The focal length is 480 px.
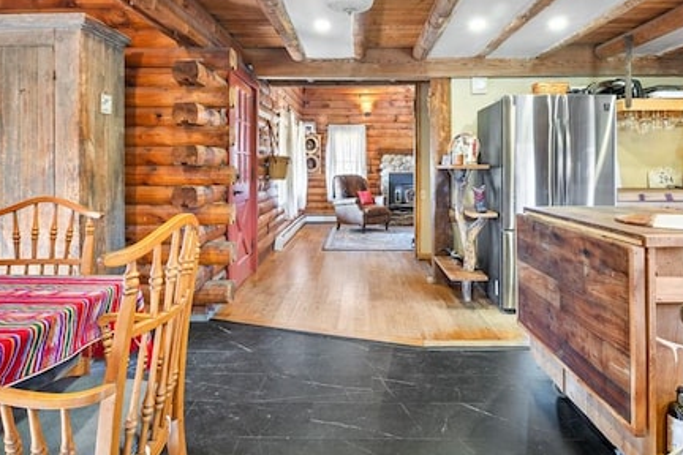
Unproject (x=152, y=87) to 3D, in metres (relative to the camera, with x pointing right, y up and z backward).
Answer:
(-1.44, 1.08, -3.60)

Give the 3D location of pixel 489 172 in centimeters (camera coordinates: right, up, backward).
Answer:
(129, 48, -412)

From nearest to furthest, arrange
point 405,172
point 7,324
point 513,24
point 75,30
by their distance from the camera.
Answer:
1. point 7,324
2. point 75,30
3. point 513,24
4. point 405,172

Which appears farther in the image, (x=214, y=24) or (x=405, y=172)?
(x=405, y=172)

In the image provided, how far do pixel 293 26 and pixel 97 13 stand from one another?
1443mm

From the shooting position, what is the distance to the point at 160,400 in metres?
1.32

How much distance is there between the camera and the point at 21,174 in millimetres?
2834

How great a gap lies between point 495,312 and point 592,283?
2.12 m

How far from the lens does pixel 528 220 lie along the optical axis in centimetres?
244

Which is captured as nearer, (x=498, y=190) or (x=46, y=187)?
(x=46, y=187)

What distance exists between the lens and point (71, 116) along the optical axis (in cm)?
278

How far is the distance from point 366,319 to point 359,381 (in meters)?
0.99

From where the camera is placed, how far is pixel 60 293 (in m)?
1.45

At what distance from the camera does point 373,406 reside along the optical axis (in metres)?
2.34

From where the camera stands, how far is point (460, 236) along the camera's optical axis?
4.45 meters

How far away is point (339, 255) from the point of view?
6.33 metres

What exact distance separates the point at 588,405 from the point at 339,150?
358 inches

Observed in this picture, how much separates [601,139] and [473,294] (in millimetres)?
1662

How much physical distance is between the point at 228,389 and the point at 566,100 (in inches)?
125

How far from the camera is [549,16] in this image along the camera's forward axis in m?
3.36

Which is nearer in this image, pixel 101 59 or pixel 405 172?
pixel 101 59

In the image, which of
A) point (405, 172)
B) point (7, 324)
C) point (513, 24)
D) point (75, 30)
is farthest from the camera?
point (405, 172)

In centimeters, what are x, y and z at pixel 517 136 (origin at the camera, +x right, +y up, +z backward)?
(138, 72, -366)
